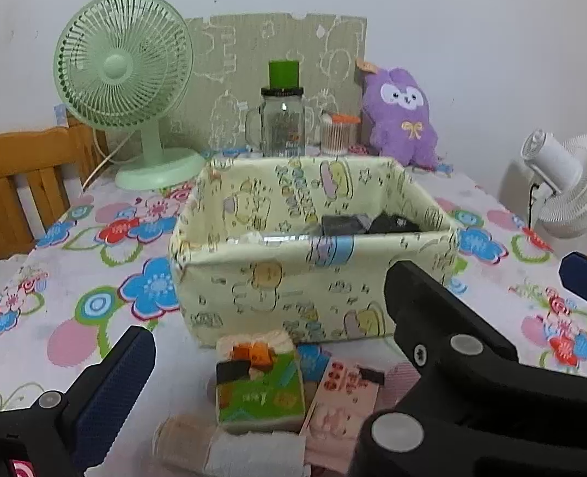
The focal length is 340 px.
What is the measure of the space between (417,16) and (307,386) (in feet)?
2.380

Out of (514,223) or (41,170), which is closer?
(514,223)

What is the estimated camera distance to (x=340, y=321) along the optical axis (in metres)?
0.240

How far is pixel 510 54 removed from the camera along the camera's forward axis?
2.031 ft

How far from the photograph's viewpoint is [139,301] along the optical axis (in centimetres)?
29.7

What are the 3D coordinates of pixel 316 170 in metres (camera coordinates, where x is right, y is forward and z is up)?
(0.023, 0.333, 0.068)

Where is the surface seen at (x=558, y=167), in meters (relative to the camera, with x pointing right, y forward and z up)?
(0.624, 0.595, 0.164)

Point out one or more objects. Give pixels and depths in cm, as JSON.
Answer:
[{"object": "rolled beige-and-white cloth", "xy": [234, 450], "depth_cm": 16.4}, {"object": "green tissue pack", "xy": [261, 390], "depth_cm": 19.7}]

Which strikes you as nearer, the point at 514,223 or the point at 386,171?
the point at 386,171

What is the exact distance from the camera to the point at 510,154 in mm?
768

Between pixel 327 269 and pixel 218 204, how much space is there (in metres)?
0.160

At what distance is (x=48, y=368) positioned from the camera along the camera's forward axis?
21.5cm

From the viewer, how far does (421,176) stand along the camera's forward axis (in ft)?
1.835

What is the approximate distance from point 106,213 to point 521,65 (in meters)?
0.984

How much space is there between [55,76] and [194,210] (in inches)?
14.64

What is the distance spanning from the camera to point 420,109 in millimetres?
577

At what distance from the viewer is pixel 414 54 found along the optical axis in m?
0.618

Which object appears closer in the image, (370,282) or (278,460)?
(278,460)
